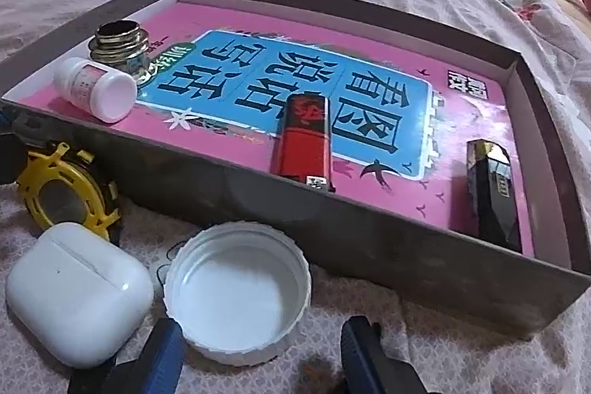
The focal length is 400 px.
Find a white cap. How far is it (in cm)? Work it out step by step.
Pixel: (238, 293)
Edges: (187, 240), (291, 343)
Size in the image = √((291 - 187)² + (343 - 240)²) = 146 px
Real size ≈ 5.1 cm
Depth = focal length · real size / size in the image = 400 · 5.1 / 146 = 14.0 cm
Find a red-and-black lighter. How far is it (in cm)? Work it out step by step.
Pixel: (303, 142)
Edges: (277, 141), (329, 141)
Size in the image = 329 - 277 = 52 px
Real size ≈ 2.3 cm
Depth = focal length · real size / size in the image = 400 · 2.3 / 52 = 17.7 cm
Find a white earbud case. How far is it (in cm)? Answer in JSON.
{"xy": [79, 293], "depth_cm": 12.1}
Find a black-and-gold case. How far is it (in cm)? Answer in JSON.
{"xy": [492, 191], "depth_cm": 14.6}
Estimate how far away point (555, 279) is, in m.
0.111
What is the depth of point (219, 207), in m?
0.149
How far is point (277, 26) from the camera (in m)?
0.293
